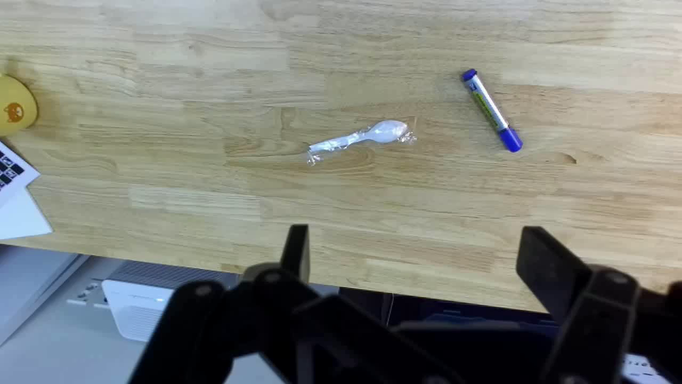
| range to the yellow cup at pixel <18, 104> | 609 millimeters |
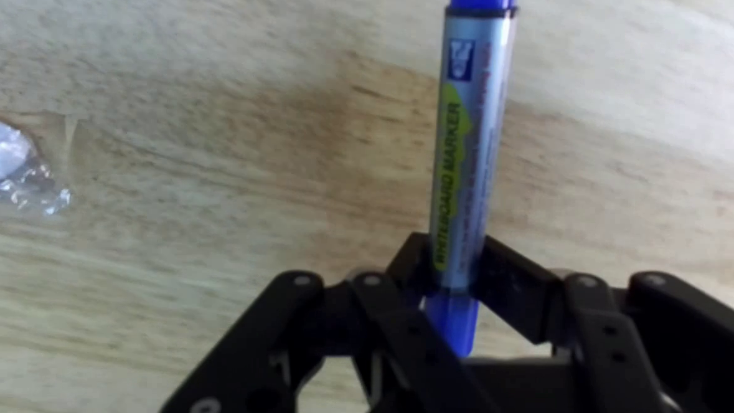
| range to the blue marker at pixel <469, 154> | 127 millimeters |
